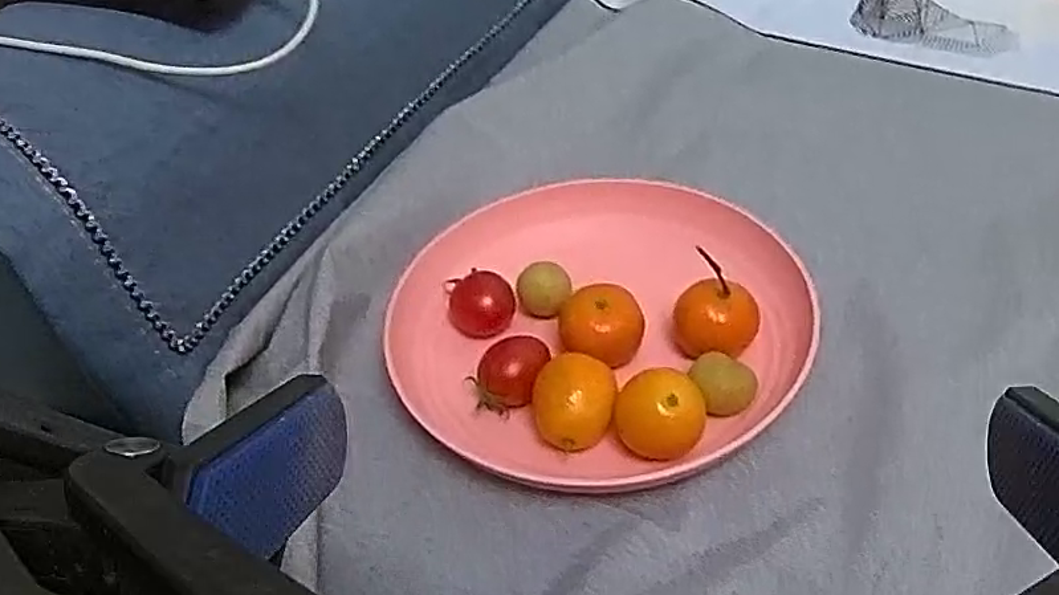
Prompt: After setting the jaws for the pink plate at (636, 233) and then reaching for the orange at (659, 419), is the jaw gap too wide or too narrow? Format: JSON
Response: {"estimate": "too wide"}

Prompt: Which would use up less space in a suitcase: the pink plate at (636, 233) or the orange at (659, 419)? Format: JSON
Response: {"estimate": "the orange"}

